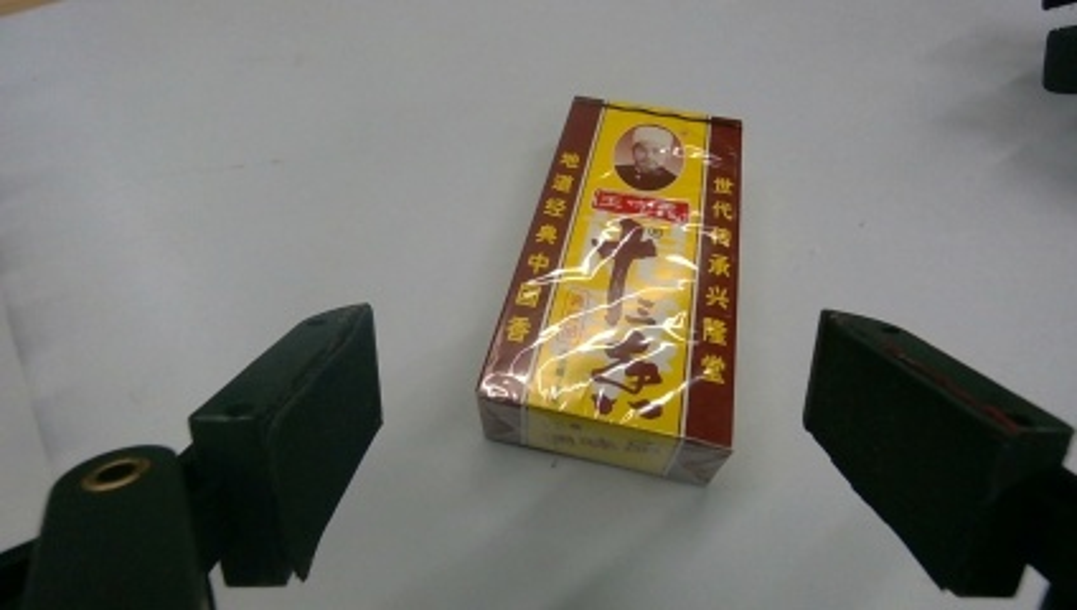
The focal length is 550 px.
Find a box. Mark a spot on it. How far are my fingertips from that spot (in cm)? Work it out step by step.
Where the fingertips would meet: pixel (585, 341), depth ≈ 11.4 cm
Box: pixel (608, 374), depth ≈ 13.0 cm
Ahead = object depth - fingertip depth = 13.0 - 11.4 = 1.6 cm
Right of the fingertips ≈ 0.7 cm
Down from the fingertips ≈ 0.9 cm
Straight-line distance = √(ahead² + right² + down²) = √(1.6² + 0.7² + 0.9²) = 2.0 cm
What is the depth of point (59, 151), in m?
0.210
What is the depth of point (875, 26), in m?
0.269
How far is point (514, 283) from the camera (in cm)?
14.5
